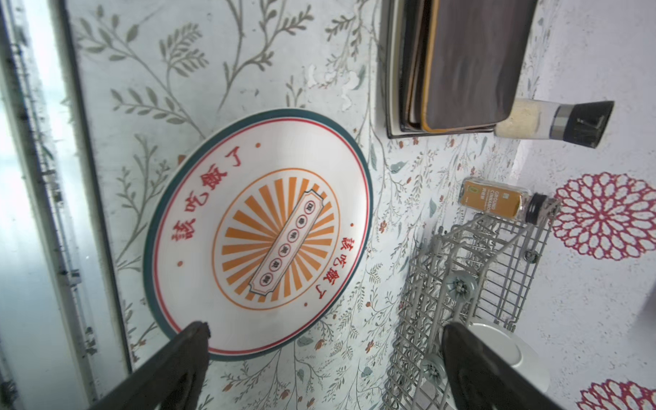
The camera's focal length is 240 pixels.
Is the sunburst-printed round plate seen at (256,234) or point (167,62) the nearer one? point (167,62)
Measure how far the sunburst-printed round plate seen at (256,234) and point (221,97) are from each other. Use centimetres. 8.7 cm
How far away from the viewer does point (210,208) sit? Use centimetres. 14.7 cm
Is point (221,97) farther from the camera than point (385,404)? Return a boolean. false
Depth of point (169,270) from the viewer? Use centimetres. 13.8 cm
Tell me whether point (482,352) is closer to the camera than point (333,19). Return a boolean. true
